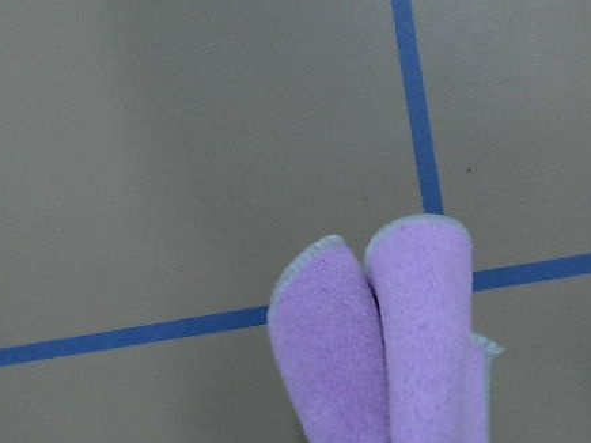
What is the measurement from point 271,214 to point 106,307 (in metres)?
0.11

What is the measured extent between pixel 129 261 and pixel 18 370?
0.296 feet

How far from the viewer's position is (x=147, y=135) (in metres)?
0.35

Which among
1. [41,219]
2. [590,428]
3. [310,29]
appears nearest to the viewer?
[590,428]

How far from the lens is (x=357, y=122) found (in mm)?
333

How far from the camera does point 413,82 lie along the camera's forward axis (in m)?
0.33

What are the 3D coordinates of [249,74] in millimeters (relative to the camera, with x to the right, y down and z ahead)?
(-25, -79, 345)

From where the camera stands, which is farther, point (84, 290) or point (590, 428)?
point (84, 290)

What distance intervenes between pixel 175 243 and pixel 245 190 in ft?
0.16

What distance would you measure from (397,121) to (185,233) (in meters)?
0.13

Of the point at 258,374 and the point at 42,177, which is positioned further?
the point at 42,177

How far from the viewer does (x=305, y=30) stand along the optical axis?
34.0 cm

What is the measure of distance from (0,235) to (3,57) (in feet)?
0.33

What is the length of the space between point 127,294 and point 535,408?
0.23 metres

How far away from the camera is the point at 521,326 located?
31.2 centimetres

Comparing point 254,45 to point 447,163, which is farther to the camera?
point 254,45

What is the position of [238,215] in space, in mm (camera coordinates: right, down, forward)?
(-31, -3, 343)

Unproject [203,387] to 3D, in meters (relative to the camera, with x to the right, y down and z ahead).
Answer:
(-0.050, 0.091, 0.342)

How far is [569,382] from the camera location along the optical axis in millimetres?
305

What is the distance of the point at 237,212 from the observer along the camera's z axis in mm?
343

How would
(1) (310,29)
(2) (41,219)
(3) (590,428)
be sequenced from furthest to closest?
(2) (41,219)
(1) (310,29)
(3) (590,428)

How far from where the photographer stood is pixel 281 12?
34.3cm

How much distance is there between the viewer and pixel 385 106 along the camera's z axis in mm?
330
